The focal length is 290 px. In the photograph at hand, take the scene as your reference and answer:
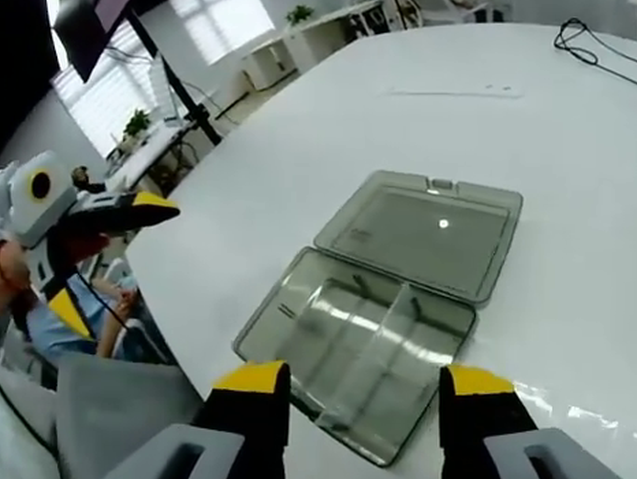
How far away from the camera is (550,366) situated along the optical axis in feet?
0.453

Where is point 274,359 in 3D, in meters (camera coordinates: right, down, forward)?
(-0.044, 0.111, 0.254)

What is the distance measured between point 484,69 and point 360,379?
0.581 meters

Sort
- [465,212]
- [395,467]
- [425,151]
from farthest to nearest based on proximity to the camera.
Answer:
1. [425,151]
2. [465,212]
3. [395,467]

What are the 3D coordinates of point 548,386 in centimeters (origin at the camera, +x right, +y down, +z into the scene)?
(15.1, 10.3, 13.0)

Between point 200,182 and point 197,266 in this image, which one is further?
point 200,182

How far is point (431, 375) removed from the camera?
0.593 feet

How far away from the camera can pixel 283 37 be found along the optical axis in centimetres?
330.7

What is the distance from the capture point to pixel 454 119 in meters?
0.360

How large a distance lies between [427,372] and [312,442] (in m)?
0.107

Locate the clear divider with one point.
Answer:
(398, 315)

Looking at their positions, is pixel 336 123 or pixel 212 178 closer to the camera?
pixel 336 123

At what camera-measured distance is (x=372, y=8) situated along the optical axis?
10.084ft

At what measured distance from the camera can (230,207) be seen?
486mm

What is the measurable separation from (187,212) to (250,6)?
5.662 m

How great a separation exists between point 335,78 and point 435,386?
0.777 m

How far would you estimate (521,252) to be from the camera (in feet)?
0.662

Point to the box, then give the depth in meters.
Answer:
[364,329], 0.233 meters

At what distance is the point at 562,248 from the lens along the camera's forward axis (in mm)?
181
